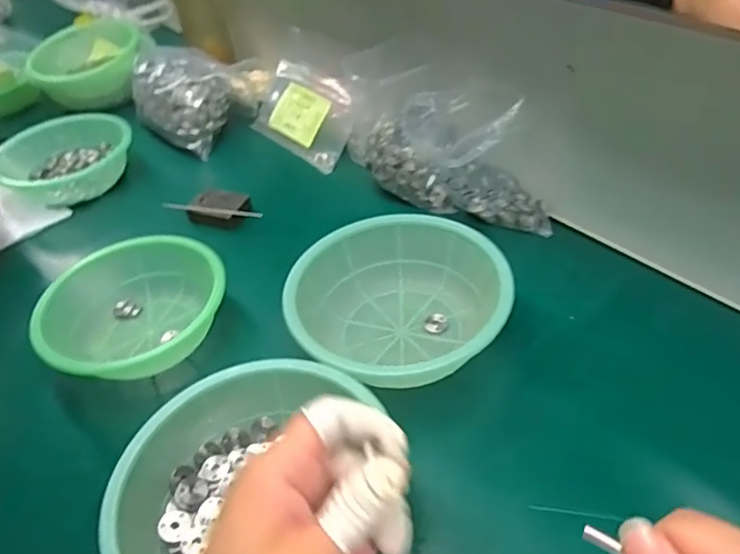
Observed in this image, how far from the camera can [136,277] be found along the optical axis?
620 mm

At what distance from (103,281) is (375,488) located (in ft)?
1.461

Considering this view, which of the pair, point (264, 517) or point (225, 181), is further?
point (225, 181)

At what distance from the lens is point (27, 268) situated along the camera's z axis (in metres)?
0.711

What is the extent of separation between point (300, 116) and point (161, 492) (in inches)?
20.07

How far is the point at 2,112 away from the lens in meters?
0.945

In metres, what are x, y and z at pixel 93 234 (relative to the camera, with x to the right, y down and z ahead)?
(-0.342, -0.052, 0.755)

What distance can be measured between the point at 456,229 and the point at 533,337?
4.73 inches

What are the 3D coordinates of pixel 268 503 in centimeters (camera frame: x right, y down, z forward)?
(-4.3, 9.7, 25.2)

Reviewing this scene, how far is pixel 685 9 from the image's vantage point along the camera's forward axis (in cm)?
91.0

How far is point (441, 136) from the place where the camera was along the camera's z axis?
0.625 meters

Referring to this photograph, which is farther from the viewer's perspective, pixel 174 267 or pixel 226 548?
pixel 174 267

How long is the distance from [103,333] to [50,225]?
224 millimetres

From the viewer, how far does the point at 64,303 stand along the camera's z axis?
567 mm

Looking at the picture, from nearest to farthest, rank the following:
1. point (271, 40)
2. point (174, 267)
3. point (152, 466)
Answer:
point (152, 466) < point (174, 267) < point (271, 40)

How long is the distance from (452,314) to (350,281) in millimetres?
105

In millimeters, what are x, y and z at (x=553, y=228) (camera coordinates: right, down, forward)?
(195, -51, 618)

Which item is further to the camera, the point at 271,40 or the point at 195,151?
the point at 271,40

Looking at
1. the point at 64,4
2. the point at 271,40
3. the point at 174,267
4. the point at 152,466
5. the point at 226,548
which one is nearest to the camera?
the point at 226,548

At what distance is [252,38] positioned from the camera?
3.190 feet

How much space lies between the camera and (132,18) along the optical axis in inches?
41.97

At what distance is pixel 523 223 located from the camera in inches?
24.40

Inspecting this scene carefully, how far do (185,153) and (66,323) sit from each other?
12.90 inches
